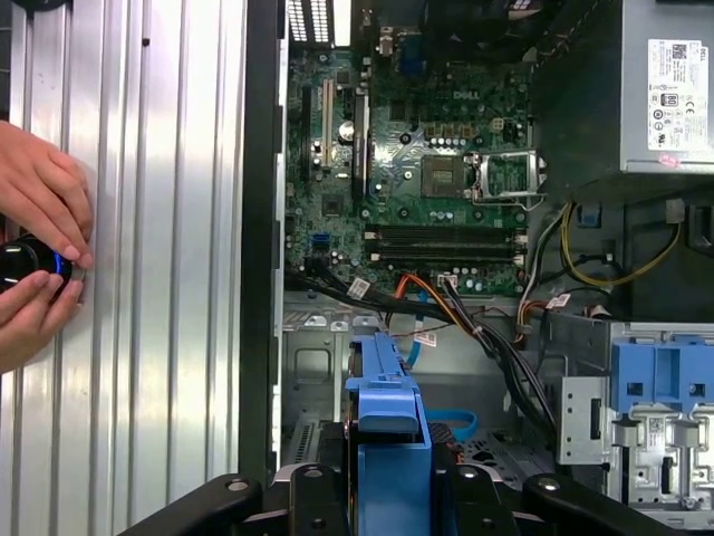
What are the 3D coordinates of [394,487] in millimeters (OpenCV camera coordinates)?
(11, 62, 128)

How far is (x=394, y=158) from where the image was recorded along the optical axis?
1.464ft

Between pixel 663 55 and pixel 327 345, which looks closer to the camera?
pixel 663 55

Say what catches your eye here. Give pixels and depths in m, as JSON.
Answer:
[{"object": "slatted table", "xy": [169, 280], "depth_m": 0.460}, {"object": "case", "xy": [262, 223], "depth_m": 0.286}, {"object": "black knob", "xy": [17, 267], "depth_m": 0.404}]

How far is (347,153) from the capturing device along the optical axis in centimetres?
44.2

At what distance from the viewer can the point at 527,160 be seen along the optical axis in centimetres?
44.4

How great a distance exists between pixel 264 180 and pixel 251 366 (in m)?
0.121

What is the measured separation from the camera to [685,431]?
303 mm

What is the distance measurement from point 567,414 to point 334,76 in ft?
1.212

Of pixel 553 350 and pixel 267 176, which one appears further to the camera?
pixel 553 350

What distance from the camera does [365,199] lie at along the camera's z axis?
0.445 m

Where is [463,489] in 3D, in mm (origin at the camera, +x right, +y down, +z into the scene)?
(26, 52, 107)

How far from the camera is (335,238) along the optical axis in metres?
0.444

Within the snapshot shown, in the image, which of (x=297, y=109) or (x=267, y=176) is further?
(x=297, y=109)

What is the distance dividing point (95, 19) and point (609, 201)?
1.839ft

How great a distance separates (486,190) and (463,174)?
2.8cm

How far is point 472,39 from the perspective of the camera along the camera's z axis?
368 mm

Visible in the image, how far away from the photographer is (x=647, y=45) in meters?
0.309
